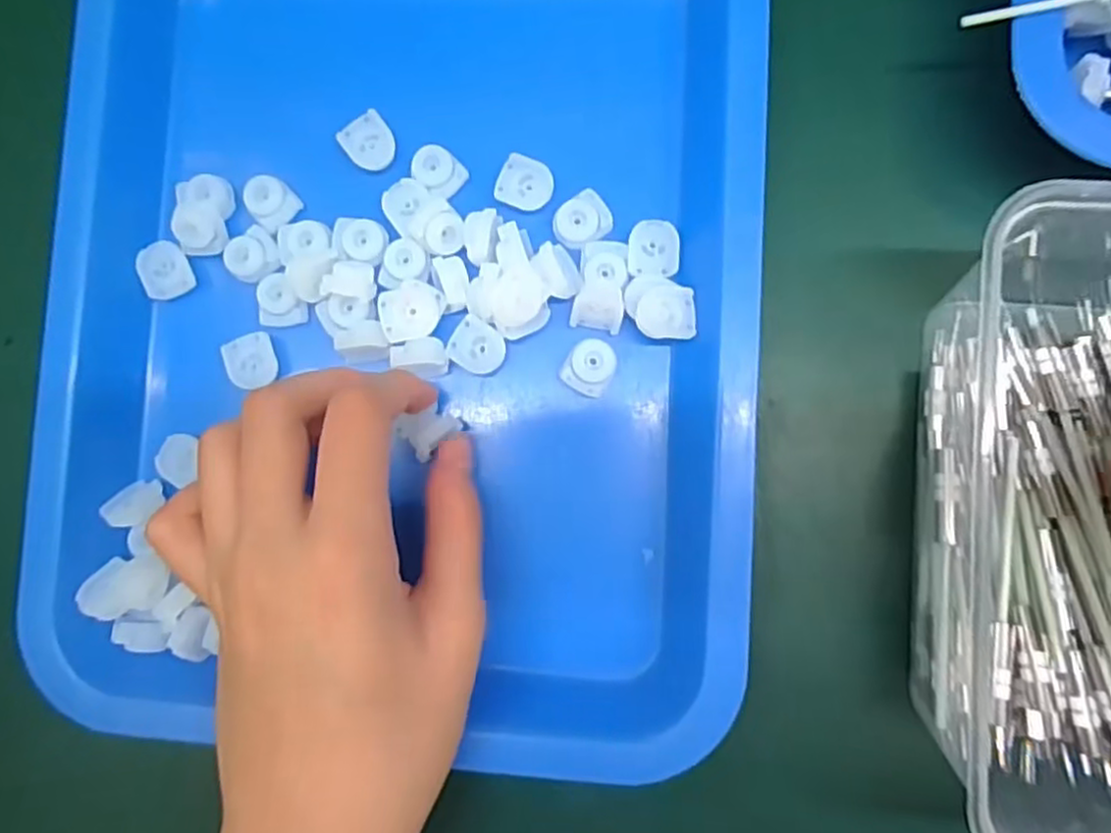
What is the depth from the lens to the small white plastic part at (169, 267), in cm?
25.0
